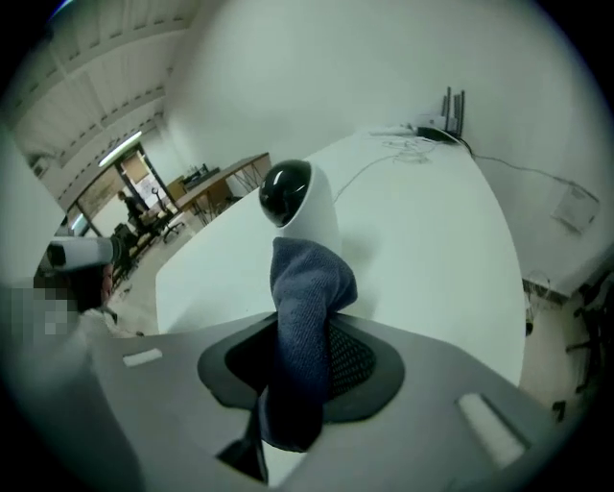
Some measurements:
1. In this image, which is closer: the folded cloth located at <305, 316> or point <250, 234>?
Looks like the folded cloth located at <305, 316>.
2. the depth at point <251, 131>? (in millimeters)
Looks like 1197 millimeters.
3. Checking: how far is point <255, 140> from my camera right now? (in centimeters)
It's about 126.7 centimeters away.
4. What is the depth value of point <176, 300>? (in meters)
It's about 0.178 meters away.
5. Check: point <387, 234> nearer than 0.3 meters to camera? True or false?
true
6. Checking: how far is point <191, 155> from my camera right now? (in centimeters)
Estimated at 223.4 centimeters.
